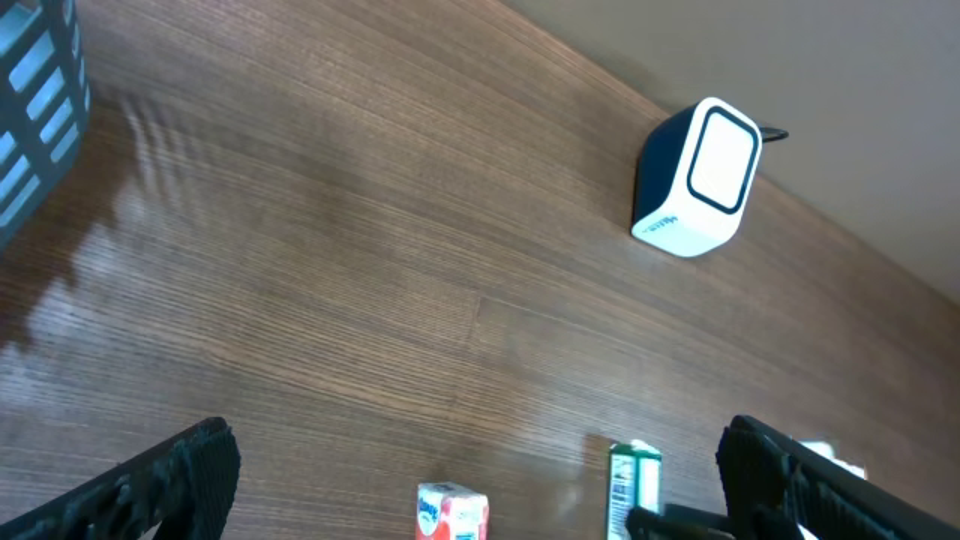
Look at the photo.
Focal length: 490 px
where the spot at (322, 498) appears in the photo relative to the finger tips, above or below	below
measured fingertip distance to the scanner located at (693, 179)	38.9 cm
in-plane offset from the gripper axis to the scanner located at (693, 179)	18.3 cm to the right, then 4.0 cm down
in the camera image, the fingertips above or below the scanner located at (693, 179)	below
